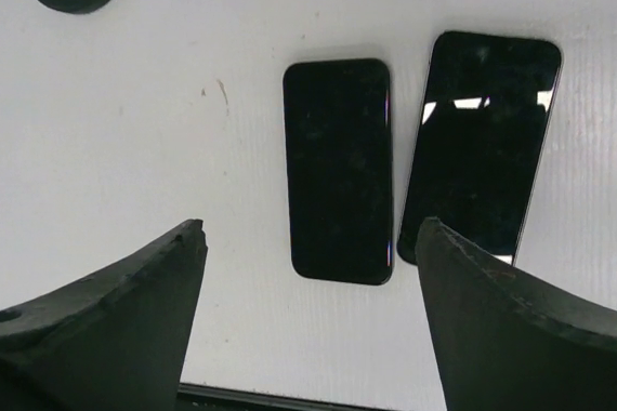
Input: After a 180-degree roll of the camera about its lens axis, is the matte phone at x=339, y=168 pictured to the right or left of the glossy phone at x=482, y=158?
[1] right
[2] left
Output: 1
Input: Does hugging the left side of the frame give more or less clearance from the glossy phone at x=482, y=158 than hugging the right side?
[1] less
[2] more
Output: 2
